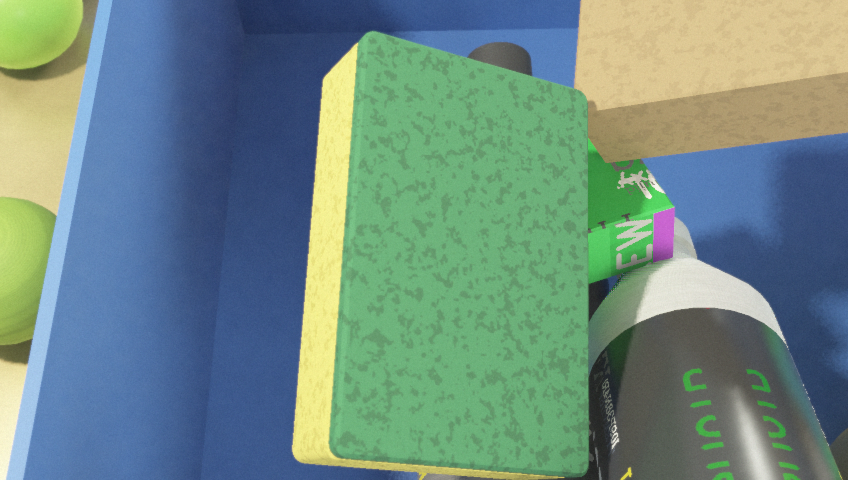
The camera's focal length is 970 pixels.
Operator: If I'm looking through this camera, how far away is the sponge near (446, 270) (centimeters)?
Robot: 25.6 cm
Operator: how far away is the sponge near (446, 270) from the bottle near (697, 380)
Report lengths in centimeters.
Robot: 7.5 cm
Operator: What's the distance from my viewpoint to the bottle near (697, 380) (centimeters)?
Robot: 26.5 cm
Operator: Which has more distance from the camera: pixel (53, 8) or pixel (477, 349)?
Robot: pixel (53, 8)
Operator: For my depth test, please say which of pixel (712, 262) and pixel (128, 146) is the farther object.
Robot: pixel (712, 262)
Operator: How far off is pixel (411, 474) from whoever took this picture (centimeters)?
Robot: 39.0 cm
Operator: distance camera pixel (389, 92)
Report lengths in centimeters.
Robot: 26.2 cm
